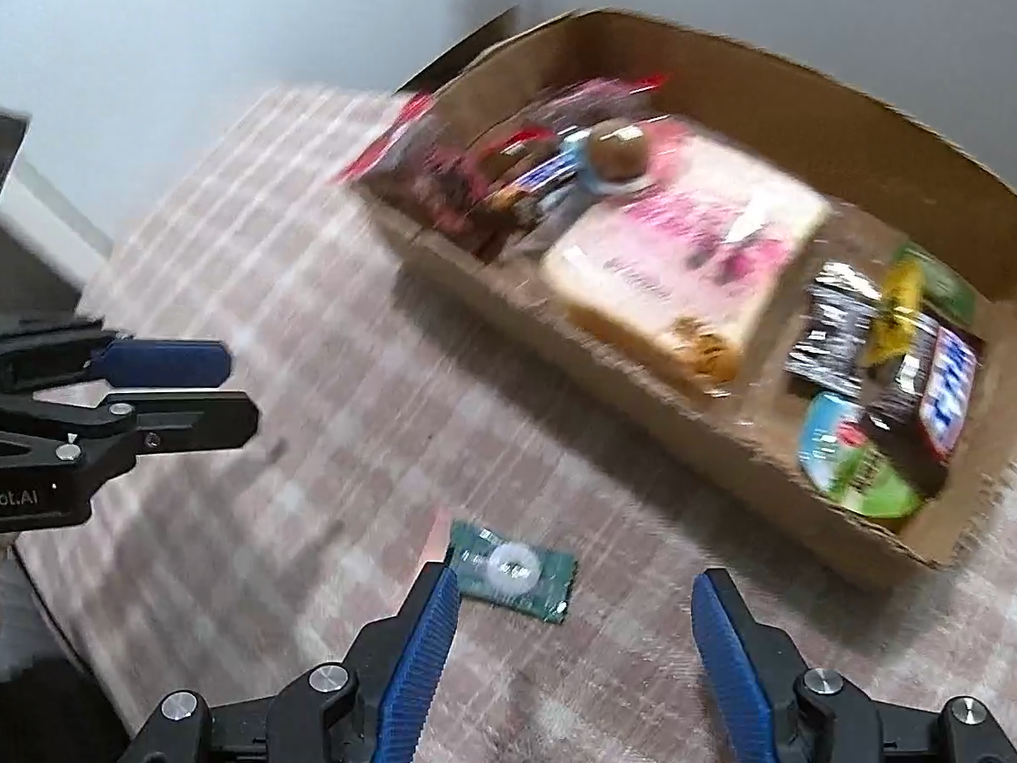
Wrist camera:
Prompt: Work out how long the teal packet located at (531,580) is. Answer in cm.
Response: 4.6

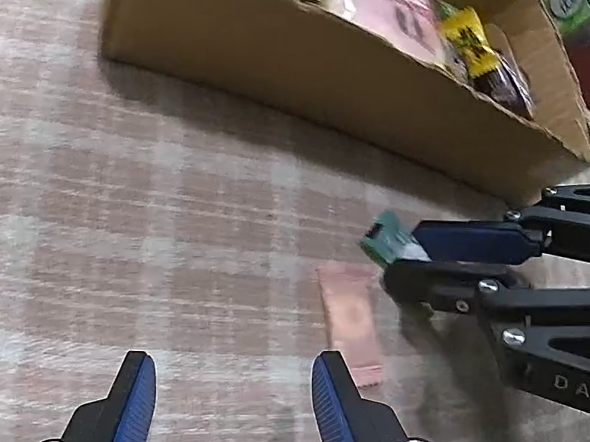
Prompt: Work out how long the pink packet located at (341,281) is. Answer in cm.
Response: 5.0

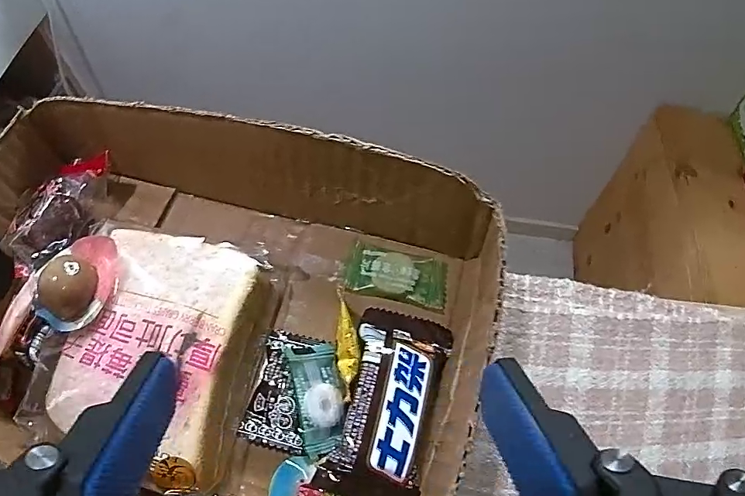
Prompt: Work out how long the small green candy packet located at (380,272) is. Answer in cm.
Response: 4.8

